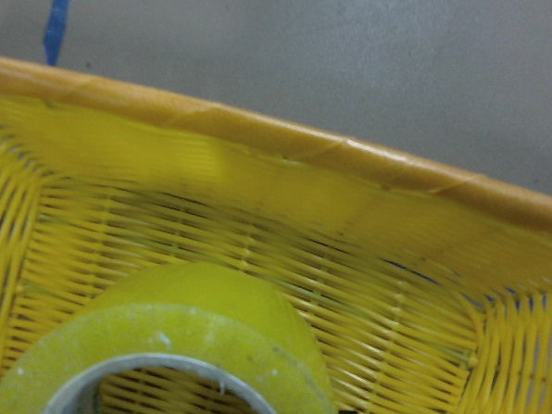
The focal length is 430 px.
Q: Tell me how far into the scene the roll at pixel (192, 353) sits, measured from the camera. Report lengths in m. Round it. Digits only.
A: 0.11
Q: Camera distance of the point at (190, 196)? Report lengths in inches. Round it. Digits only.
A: 8
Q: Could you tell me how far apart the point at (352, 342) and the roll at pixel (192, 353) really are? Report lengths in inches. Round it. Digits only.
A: 4
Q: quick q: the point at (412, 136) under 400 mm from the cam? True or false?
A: true
